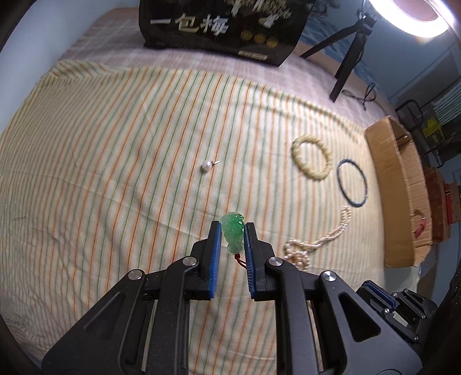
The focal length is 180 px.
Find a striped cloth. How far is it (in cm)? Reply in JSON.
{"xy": [115, 144], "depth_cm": 14.1}
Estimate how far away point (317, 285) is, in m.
0.06
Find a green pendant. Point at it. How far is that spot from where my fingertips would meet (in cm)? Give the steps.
Where the fingertips would meet: at (230, 228), depth ≈ 13.1 cm
Green pendant: at (234, 234), depth ≈ 11.3 cm
Forward = object depth - fingertip depth = 11.3 - 13.1 = -1.8 cm
Right of the fingertips ≈ 0.2 cm
Down from the fingertips ≈ 0.0 cm
Total distance = sqrt(forward^2 + right^2 + down^2) = sqrt((-1.8)^2 + 0.2^2 + 0.0^2) = 1.8 cm
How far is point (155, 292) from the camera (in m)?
0.06
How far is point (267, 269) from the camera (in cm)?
7.4
